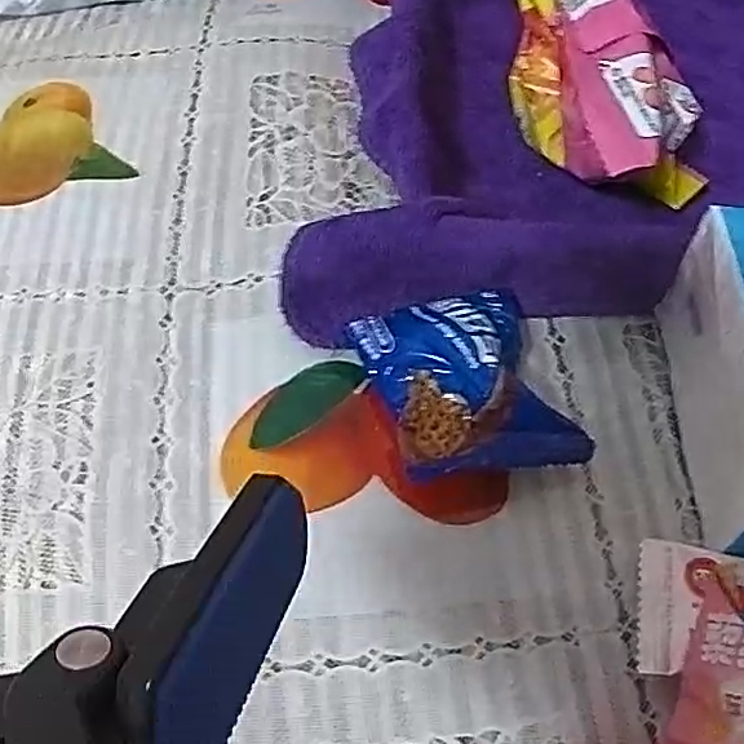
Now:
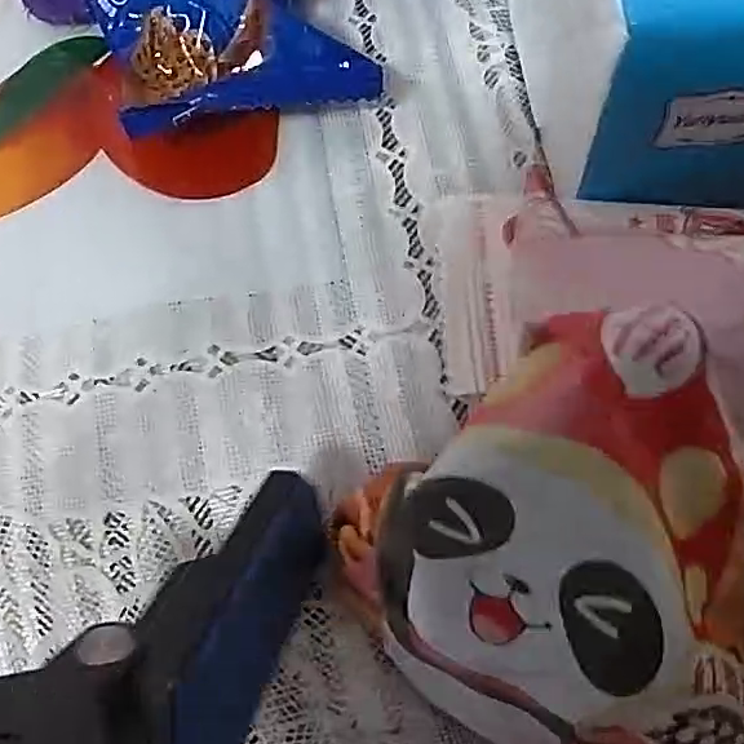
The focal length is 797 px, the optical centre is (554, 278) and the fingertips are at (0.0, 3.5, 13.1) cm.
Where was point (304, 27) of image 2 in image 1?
[537, 403]
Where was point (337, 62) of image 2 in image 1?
[558, 433]
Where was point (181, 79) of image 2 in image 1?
[443, 432]
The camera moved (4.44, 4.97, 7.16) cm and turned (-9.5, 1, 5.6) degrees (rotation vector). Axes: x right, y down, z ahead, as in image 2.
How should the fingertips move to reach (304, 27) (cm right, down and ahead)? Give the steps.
Same point in image 1: (537, 403)
Lens distortion: too large to triangulate
Estimated depth ≈ 15.2 cm
Right of the camera ≈ -5.1 cm
Down from the camera ≈ -5.1 cm
Offset = (right, down, depth) − fingertips = (-5.1, -5.1, 15.2) − (0.0, 3.5, 13.1) = (-5.1, -8.6, 2.1) cm
Would the fingertips close on that exact spot? no
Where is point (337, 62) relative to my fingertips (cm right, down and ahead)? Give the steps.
Same point in image 1: (558, 433)
Lens distortion: large, but it has little effect on this depth
Without the rotation = (558, 433) rotated by (9.5, -1, -5.6) degrees = (553, 299)
Shift in y = 299 − 62 = 237 px
Pixels from centre = 299 − 278 = 21 px
Depth = (focal length × move down − pixels from centre × move ahead) / shift = (797 × 4.97 − 21 × 7.16) / 237 = (3961.09 − 150.36) / 237 = 3810.73 / 237 = 16.1 cm
Right of the camera ≈ -4.6 cm
Down from the camera ≈ -4.6 cm
Offset = (right, down, depth) − fingertips = (-4.6, -4.6, 16.1) − (0.0, 3.5, 13.1) = (-4.6, -8.1, 3.0) cm
Would the fingertips close on that exact spot? no
